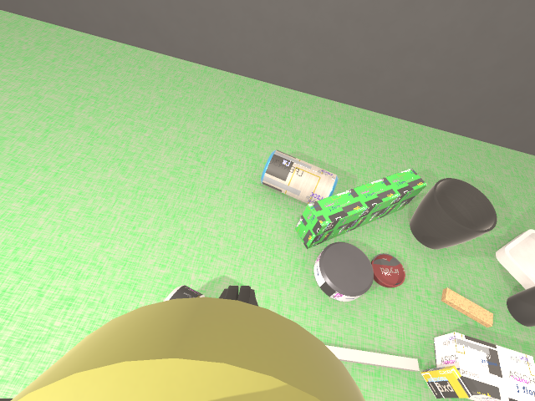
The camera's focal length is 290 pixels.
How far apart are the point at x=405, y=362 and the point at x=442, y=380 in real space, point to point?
4.3 cm
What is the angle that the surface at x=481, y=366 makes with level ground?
0°
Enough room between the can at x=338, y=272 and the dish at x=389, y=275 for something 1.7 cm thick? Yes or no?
no
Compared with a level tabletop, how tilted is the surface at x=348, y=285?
0°
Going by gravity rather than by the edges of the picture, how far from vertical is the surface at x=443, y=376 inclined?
0°
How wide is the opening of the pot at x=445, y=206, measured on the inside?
9.8 cm
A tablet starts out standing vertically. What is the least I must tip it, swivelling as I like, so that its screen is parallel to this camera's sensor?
54°
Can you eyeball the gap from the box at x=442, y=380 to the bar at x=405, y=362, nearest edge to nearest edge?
0.8 cm
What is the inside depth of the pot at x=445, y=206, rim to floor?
8.6 cm
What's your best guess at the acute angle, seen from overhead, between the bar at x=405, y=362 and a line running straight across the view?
6°
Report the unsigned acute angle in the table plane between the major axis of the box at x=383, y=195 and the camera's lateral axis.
27°
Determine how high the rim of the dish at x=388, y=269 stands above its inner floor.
1.2 cm
